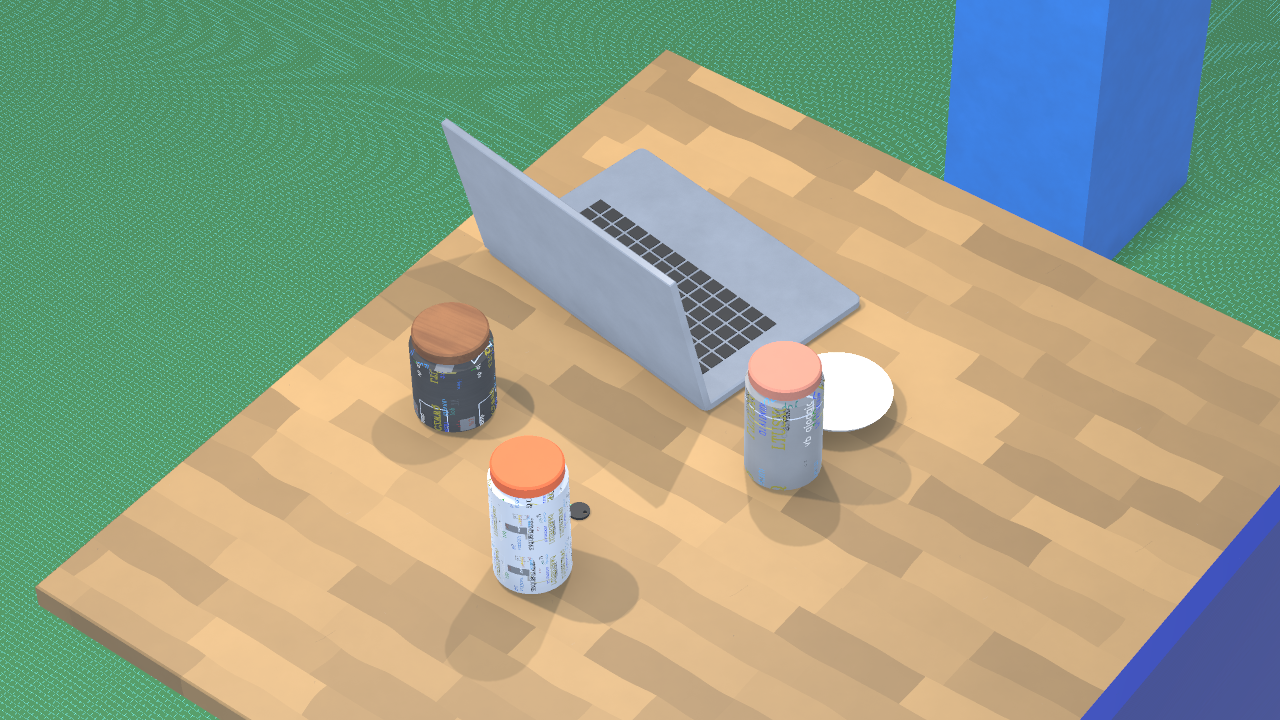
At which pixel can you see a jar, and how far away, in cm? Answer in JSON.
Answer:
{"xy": [530, 515], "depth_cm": 305.4}

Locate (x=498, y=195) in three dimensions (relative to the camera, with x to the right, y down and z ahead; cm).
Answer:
(-14.2, -16.5, 332.8)

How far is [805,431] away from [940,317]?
294 mm

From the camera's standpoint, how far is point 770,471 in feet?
10.520

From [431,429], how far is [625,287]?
0.246 meters

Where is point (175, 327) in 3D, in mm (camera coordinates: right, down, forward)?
(-648, -45, 4632)

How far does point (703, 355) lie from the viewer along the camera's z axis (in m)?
3.347

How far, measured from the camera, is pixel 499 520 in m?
3.075

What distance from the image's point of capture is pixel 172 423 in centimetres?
449.9

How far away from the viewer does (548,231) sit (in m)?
3.289

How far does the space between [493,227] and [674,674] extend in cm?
57.6

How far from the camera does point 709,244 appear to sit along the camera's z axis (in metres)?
3.464

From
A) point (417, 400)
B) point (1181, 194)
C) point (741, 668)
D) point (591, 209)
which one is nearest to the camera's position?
point (741, 668)

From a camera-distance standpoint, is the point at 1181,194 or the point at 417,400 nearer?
the point at 417,400

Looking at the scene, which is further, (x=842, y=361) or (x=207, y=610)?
(x=842, y=361)

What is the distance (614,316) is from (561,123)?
1.649 metres

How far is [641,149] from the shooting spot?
357.2 cm

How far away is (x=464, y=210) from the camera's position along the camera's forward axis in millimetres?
4797
